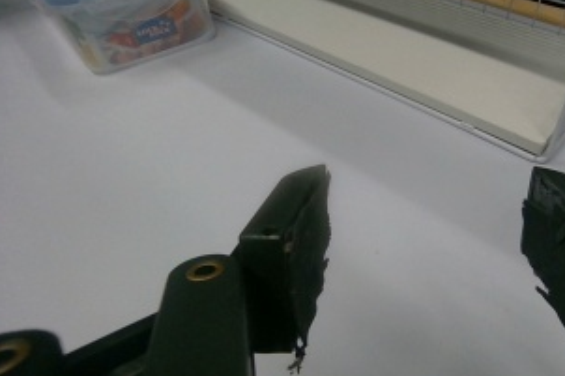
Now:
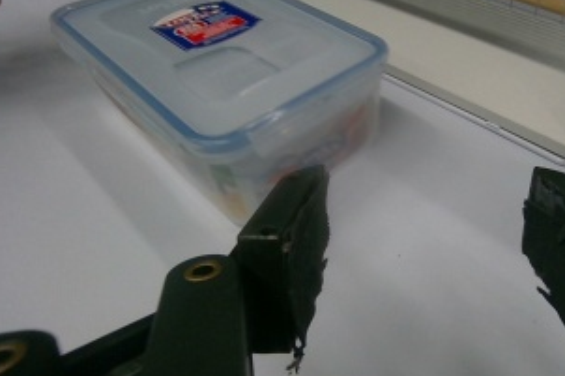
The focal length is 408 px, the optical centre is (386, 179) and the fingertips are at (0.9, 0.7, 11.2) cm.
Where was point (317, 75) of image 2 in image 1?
[300, 79]
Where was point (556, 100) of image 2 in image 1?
[526, 99]
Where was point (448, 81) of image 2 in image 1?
[423, 84]
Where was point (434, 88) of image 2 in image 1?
[409, 91]
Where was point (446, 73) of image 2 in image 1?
[421, 77]
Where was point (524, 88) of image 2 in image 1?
[496, 89]
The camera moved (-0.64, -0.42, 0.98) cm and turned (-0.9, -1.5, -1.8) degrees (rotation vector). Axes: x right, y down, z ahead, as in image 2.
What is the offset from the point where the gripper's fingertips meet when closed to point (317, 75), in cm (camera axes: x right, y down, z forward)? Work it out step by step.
In image 1: (300, 79)
Lens distortion: small
Without the rotation = (300, 79) rotated by (0.9, 1.5, 1.8) degrees = (314, 70)
Parallax in y = 70 − 75 = -5 px, too small to triangulate
Estimated depth ≈ 20.5 cm
Right of the camera = (x − centre x) × depth / focal length = (317 − 386) × 20.5 / 408 = -3.5 cm
Down from the camera = (y − centre y) × depth / focal length = (75 − 179) × 20.5 / 408 = -5.2 cm
From the fingertips = (right, down, depth) − fingertips = (-3.5, -5.2, 20.5) − (0.9, 0.7, 11.2) = (-4.4, -5.9, 9.3) cm
Between the fingers? no
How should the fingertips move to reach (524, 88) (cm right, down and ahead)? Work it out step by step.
In image 1: (496, 89)
Lens distortion: small
Without the rotation = (496, 89) rotated by (0.9, 1.5, 1.8) degrees = (511, 85)
Parallax in x = 511 − 524 = -13 px
Pixels from centre = 511 − 386 = 125 px
Depth = (focal length × move right − pixels from centre × move ahead) / parallax = (408 × (-0.64) − 125 × 0.98) / (-13) = (-261.12 − 122.5) / (-13) = -383.62 / (-13) = 29.5 cm
Right of the camera = (x − centre x) × depth / focal length = (524 − 386) × 29.5 / 408 = 10.0 cm
Down from the camera = (y − centre y) × depth / focal length = (88 − 179) × 29.5 / 408 = -6.6 cm
From the fingertips = (right, down, depth) − fingertips = (10.0, -6.6, 29.5) − (0.9, 0.7, 11.2) = (9.1, -7.3, 18.3) cm
Between the fingers? no
